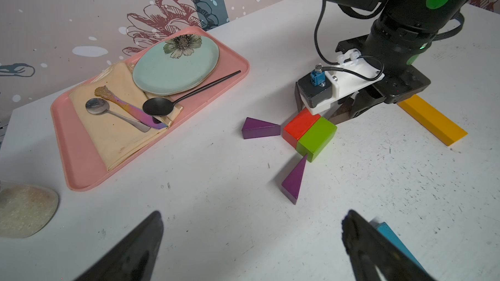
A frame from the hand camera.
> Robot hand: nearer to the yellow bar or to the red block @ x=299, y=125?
red block
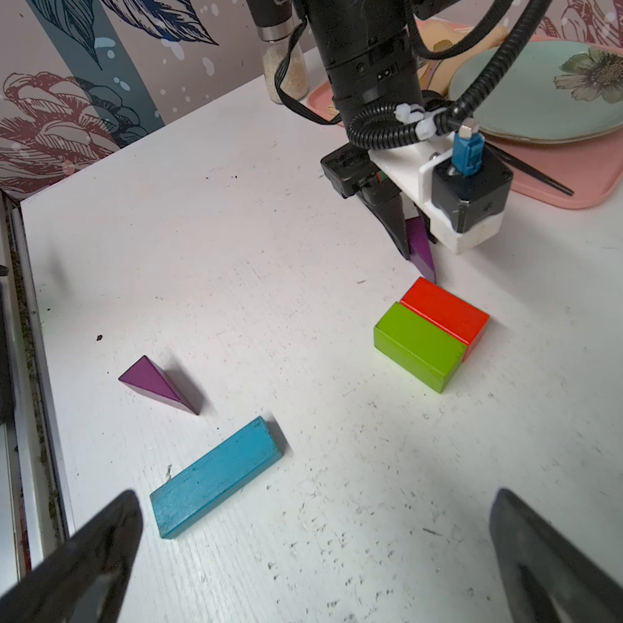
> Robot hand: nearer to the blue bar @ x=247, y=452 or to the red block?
blue bar
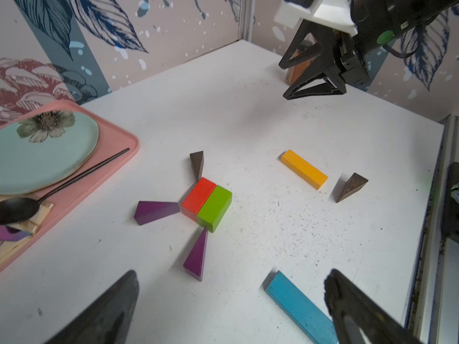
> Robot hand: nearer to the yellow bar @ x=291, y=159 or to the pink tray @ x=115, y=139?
yellow bar
